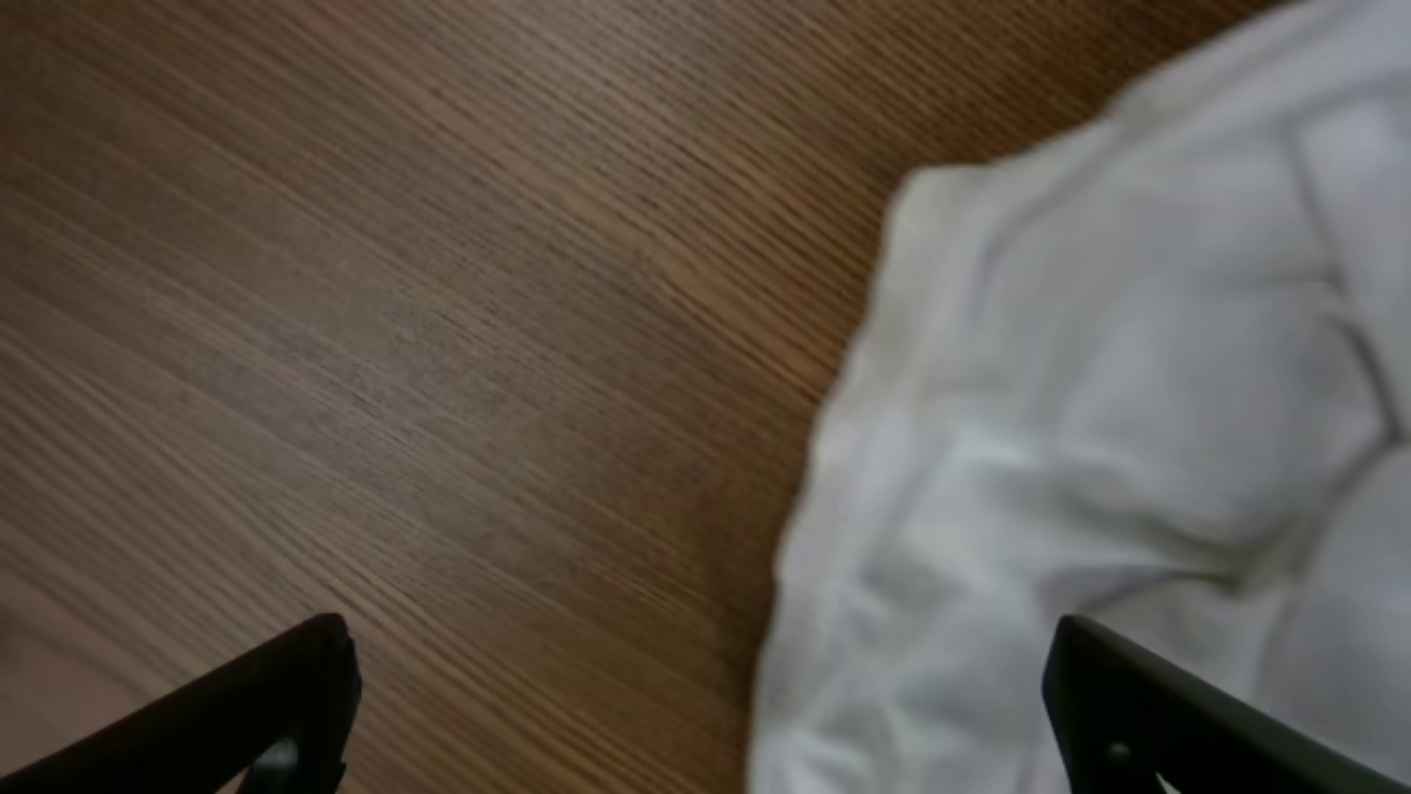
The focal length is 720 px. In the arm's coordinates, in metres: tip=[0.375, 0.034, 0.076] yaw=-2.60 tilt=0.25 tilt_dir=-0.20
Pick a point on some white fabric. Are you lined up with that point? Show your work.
White fabric: at (1110, 451)
Going straight down, the gripper lands at: (768, 440)
Gap right in the picture ≈ 0.078 m
Gap up in the picture ≈ 0.003 m
Picture right, in the arm's axes = (cos(yaw), sin(yaw)) = (cos(-2.60), sin(-2.60)) = (-0.857, -0.516)
Picture up, in the arm's axes = (-sin(yaw), cos(yaw)) = (0.516, -0.857)
Move = gap right × picture right + gap up × picture up = 0.078 × (-0.857, -0.516) + 0.003 × (0.516, -0.857) = (-0.065, -0.043) m
Target = tip + move = (0.375, 0.034) + (-0.065, -0.043) = (0.310, -0.009) m
Length of the move = √((-0.065)² + (-0.043)²) = 0.078 m
Lined up (within 0.02 m)? 0.078 ≥ 0.02, so no
